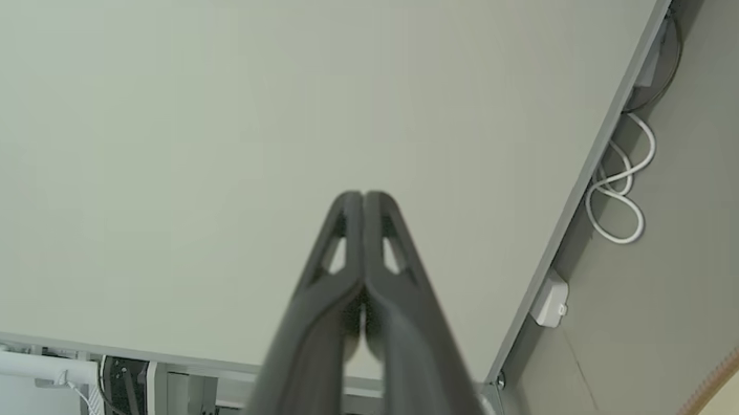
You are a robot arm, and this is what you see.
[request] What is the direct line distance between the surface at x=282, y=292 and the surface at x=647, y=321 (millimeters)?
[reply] 579 millimetres.
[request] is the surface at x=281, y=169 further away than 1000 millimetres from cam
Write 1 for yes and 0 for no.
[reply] 0
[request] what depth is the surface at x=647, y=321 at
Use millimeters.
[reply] 734 millimetres.
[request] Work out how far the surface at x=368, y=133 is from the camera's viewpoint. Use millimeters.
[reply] 757 millimetres.
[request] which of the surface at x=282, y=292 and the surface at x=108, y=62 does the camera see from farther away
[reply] The surface at x=282, y=292.
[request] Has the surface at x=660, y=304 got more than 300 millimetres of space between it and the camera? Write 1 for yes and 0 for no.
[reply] 1
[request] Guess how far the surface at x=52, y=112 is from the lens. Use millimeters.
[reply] 714 millimetres.
